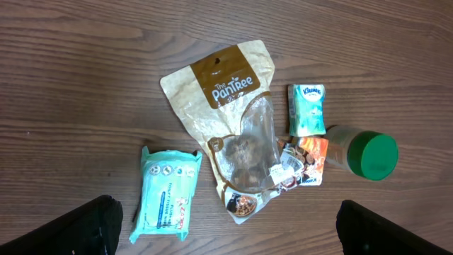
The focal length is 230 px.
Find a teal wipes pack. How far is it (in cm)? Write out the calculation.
Position in the image: (170, 166)
Edge pixels: (160, 233), (172, 151)
Size in the image = sqrt((172 - 160)^2 + (233 - 151)^2) = 83 px
Actual size: about 10.8 cm
Distance from the camera = focal length * actual size / size in the image = 230 * 10.8 / 83 = 29.9 cm
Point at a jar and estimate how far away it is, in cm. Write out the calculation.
Position in the image: (362, 151)
Edge pixels: (354, 173), (365, 130)
Size in the image = sqrt((365 - 354)^2 + (173 - 130)^2) = 44 px
Actual size: about 6.0 cm
Distance from the camera = focal length * actual size / size in the image = 230 * 6.0 / 44 = 31.4 cm
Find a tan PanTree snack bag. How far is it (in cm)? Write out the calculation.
Position in the image: (216, 91)
Edge pixels: (207, 56), (278, 192)
Size in the image = sqrt((278 - 207)^2 + (192 - 56)^2) = 153 px
Actual size: about 20.8 cm
Distance from the camera = focal length * actual size / size in the image = 230 * 20.8 / 153 = 31.3 cm
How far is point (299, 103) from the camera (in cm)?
32.3
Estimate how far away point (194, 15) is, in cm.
29.4
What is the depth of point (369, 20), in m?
0.370
